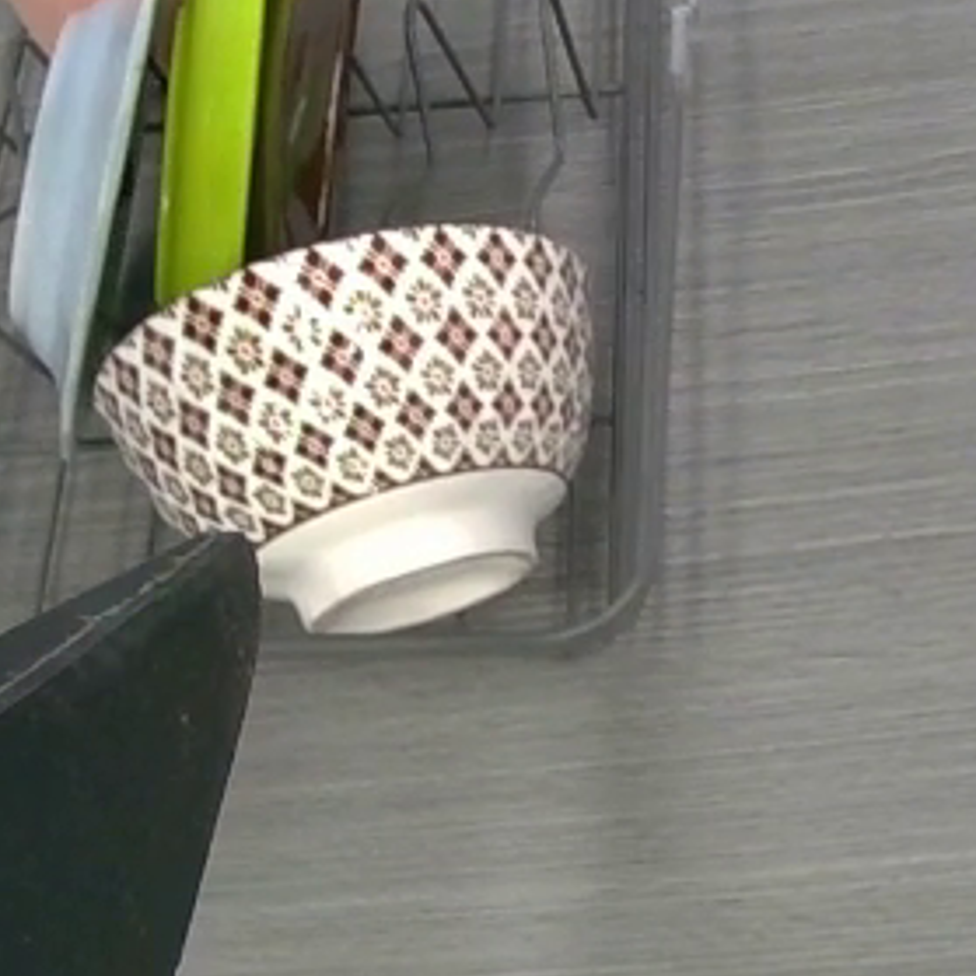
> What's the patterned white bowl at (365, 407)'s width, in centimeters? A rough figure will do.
10 cm, roughly.
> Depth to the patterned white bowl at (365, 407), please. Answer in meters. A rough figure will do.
Depth: 0.27 m.
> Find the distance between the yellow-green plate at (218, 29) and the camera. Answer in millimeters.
297 mm or so.
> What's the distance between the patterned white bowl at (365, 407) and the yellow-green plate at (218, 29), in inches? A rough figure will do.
About 4 in.
